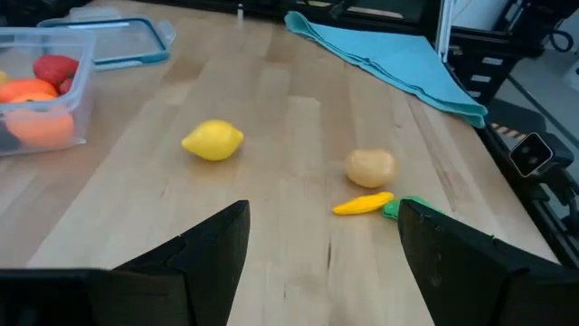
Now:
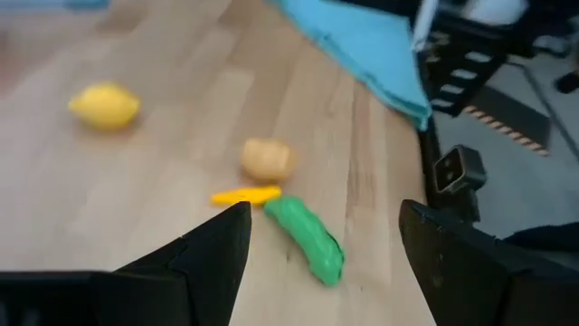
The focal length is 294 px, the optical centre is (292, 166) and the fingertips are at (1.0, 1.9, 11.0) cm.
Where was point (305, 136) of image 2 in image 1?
[386, 145]
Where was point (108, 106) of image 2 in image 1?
[219, 138]
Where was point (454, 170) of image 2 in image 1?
[538, 154]
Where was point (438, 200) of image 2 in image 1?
[523, 185]
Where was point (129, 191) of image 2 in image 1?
[259, 212]
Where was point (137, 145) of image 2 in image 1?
[247, 171]
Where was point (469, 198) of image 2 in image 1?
[564, 175]
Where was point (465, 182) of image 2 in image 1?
[553, 162]
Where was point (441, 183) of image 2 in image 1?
[524, 169]
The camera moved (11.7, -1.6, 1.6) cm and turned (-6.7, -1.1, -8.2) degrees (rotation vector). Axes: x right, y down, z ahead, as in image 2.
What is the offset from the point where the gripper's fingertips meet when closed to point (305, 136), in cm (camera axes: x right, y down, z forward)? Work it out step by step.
Match in image 1: (386, 145)
Lens distortion: small
Without the rotation = (386, 145) rotated by (6.7, 1.1, 8.2) degrees = (398, 124)
Disparity in x = 398 - 305 = 93 px
Pixels from centre = 398 - 292 = 106 px
Depth = (focal length × move right - pixels from centre × move ahead) / disparity = (294 × 11.7 - 106 × 1.6) / 93 = (3439.8 - 169.6) / 93 = 3270.2 / 93 = 35.2 cm
Right of the camera = (x - centre x) × depth / focal length = (305 - 292) × 35.2 / 294 = 1.6 cm
Down from the camera = (y - centre y) × depth / focal length = (136 - 166) × 35.2 / 294 = -3.6 cm
Offset = (right, down, depth) - fingertips = (1.6, -3.6, 35.2) - (1.0, 1.9, 11.0) = (0.6, -5.5, 24.2) cm
Is that point where the fingertips would close? no
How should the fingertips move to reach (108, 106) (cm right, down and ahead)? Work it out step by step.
Match in image 1: (219, 138)
Lens distortion: small
Without the rotation = (219, 138) rotated by (6.7, 1.1, 8.2) degrees = (231, 93)
Disparity in x = 231 - 108 = 123 px
Pixels from centre = 231 - 292 = -61 px
Depth = (focal length × move right - pixels from centre × move ahead) / disparity = (294 × 11.7 - (-61) × 1.6) / 123 = (3439.8 - (-97.6)) / 123 = 3537.4 / 123 = 28.8 cm
Right of the camera ≈ -18.3 cm
Down from the camera ≈ -5.9 cm
Offset = (right, down, depth) - fingertips = (-18.3, -5.9, 28.8) - (1.0, 1.9, 11.0) = (-19.3, -7.8, 17.8) cm
Is that point where the fingertips would close? no
